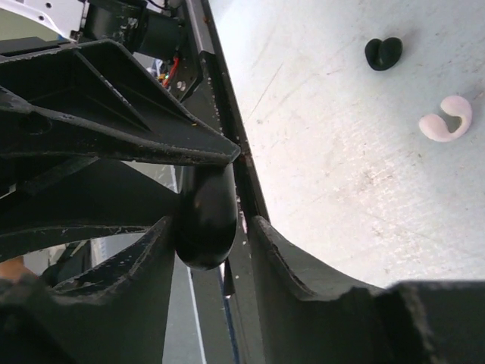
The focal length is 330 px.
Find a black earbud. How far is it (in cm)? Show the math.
Pixel: (383, 51)
Edges: (383, 41), (385, 70)
Span in the image = sqrt((385 - 383)^2 + (70 - 41)^2) = 29 px
Physical span: about 1.9 cm
Depth = focal length * physical span / span in the image = 330 * 1.9 / 29 = 21.6 cm
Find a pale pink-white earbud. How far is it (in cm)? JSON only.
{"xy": [455, 105], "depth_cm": 19.0}
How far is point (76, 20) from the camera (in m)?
0.399
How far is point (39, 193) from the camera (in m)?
0.152
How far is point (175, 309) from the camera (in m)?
0.447
